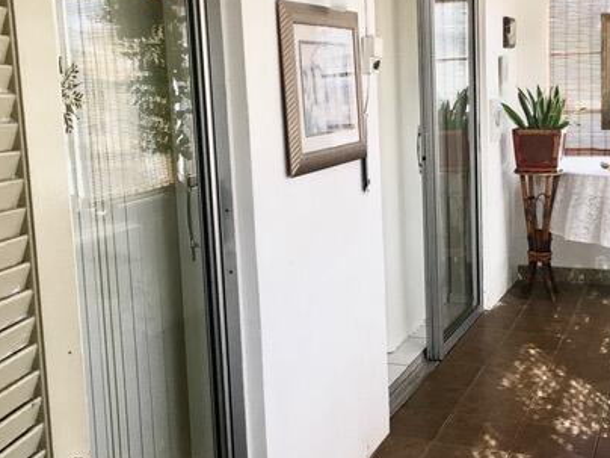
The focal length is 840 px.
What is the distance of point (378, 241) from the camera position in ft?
10.7

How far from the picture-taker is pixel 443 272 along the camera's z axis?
4.35m

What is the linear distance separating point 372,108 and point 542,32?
2800 mm

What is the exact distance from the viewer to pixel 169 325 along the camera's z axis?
7.19 ft

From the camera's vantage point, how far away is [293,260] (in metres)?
2.54

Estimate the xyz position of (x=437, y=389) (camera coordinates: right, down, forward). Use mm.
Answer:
(604, 729, 3842)

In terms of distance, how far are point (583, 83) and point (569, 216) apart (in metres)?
1.01

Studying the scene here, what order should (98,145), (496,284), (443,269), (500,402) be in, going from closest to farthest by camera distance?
(98,145)
(500,402)
(443,269)
(496,284)

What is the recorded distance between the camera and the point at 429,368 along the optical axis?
410 cm

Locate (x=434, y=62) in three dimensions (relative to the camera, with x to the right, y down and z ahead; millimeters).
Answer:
(626, -806, 4009)

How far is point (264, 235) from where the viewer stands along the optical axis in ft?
7.74

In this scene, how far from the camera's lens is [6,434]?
1.07 m

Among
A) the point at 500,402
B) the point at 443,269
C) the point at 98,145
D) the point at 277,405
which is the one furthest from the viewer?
the point at 443,269

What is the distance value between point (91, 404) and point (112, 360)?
4.5 inches

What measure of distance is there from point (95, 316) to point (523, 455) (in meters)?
1.90

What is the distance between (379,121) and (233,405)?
184 cm

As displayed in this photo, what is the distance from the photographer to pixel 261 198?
7.65 ft

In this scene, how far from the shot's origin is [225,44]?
221cm

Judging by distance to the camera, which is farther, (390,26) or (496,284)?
(496,284)

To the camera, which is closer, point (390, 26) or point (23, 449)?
point (23, 449)

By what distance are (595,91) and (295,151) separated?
359 centimetres

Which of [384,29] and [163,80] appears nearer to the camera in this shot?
[163,80]

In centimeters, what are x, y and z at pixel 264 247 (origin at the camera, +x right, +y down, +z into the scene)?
(-11, 5, 236)
